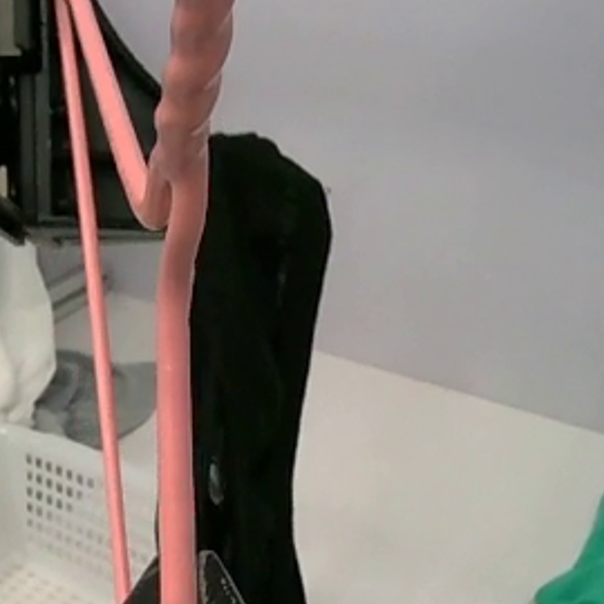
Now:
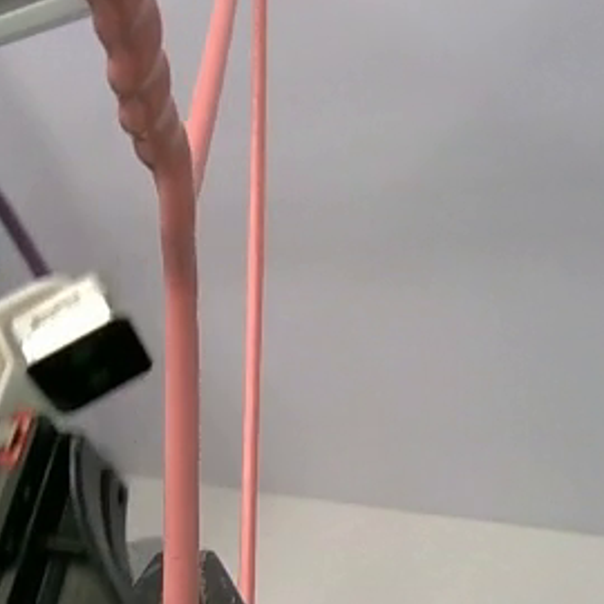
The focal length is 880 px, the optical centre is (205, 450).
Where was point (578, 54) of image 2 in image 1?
out of view
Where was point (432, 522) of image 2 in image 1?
[422, 389]
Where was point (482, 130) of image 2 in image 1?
[563, 1]
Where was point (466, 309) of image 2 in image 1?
[502, 186]
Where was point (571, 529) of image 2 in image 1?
[553, 416]
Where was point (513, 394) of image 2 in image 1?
[529, 279]
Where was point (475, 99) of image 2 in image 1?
out of view
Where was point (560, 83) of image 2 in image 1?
out of view
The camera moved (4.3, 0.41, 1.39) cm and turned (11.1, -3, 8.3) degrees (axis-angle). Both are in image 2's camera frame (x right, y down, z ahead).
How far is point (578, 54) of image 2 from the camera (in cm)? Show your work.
Same point in image 1: out of view, so can't triangulate
Depth by eye ≈ 57.7 cm
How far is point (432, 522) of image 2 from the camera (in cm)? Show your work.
Same point in image 1: (422, 389)
Lens distortion: small
Corrected for the turn = (422, 389) rotated by (-11.1, 3, -8.3) degrees = (473, 525)
Parallax in x = 473 - 432 = 41 px
Pixels from centre = 473 - 205 = 268 px
Depth = (focal length · move right - pixels from centre · move ahead) / parallax = (880 · 4.3 - 268 · 1.39) / 41 = (3784 - 372.52) / 41 = 3411.48 / 41 = 83.2 cm
